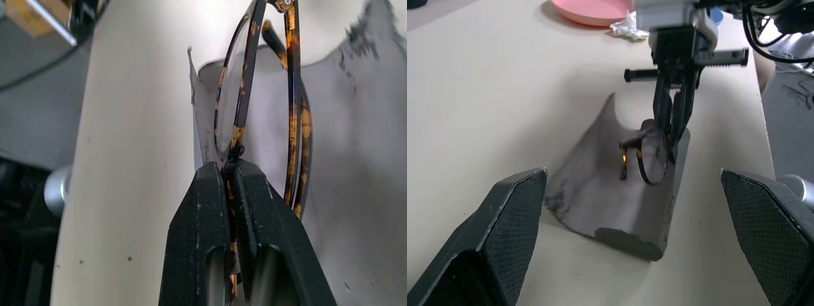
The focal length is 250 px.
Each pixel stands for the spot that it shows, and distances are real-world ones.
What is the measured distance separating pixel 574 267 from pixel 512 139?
15.4 cm

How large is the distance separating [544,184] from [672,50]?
17.8cm

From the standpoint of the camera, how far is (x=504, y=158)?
0.259 m

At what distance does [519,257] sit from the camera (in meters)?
0.073

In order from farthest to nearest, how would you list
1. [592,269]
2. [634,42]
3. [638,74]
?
[634,42] > [638,74] > [592,269]

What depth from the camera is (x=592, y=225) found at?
22.4 cm

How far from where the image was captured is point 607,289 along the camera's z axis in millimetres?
190

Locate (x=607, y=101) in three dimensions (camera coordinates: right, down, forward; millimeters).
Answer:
(-3, -73, 342)

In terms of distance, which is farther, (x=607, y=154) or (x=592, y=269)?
(x=607, y=154)

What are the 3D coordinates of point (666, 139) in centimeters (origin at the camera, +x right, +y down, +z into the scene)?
(5.4, -1.5, 24.0)

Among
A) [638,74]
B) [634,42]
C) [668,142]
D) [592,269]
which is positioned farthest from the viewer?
[634,42]

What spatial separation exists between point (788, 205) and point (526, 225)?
2.98 inches

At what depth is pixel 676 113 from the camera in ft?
0.754

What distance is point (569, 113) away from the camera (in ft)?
1.038

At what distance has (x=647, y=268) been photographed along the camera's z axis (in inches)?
8.05

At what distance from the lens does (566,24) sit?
0.501 m

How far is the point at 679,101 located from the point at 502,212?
0.198m

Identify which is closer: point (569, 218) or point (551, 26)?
point (569, 218)

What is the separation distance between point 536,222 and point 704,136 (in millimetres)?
278

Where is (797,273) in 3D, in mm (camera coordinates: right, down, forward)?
(46, 29, 60)

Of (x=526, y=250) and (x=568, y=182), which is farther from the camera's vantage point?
(x=568, y=182)

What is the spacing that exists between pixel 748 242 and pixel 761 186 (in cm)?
2.0

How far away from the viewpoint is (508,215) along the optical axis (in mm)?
69
